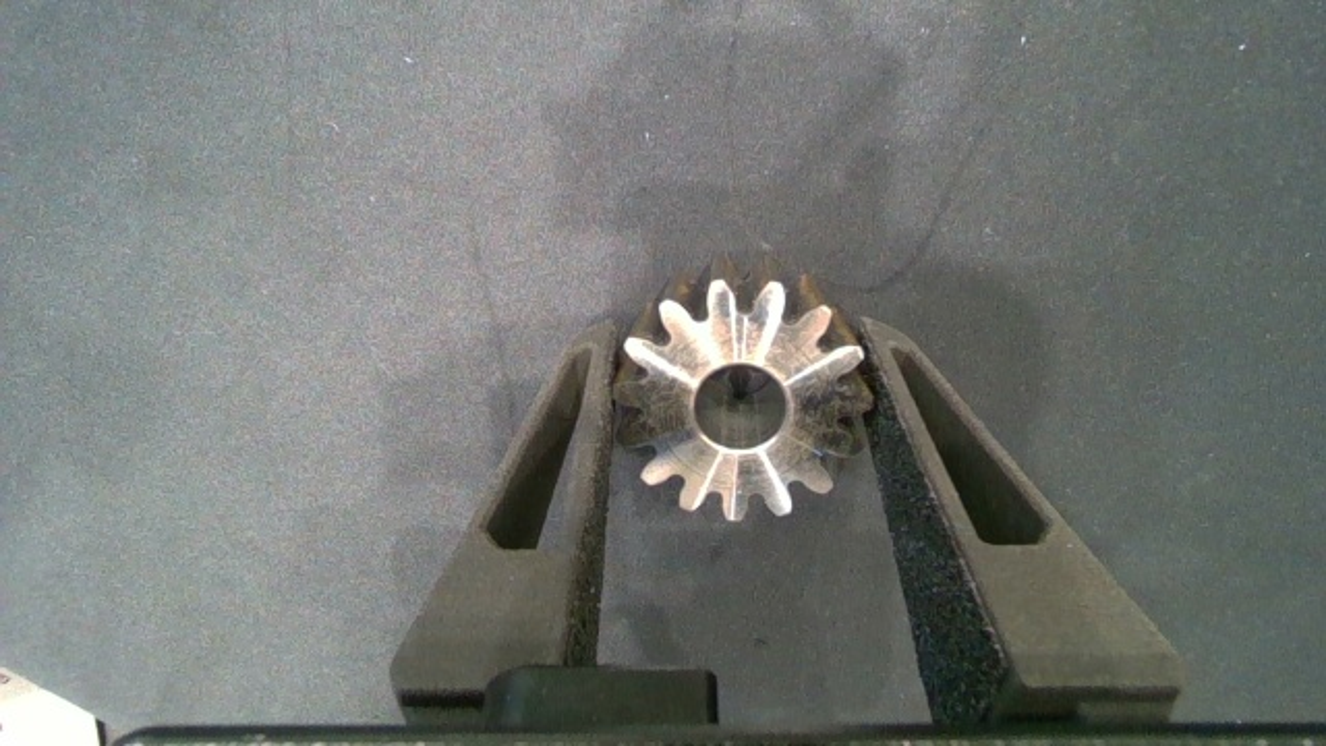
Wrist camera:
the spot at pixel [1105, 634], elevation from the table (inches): 2.7
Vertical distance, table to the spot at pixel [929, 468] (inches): 1.8
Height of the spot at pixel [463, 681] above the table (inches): 3.1
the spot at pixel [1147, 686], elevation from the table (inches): 2.9
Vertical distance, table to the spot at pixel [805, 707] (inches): 0.0
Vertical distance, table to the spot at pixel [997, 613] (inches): 2.6
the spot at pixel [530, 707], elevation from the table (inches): 3.2
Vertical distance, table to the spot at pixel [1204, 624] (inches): 0.0
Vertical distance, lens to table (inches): 4.9
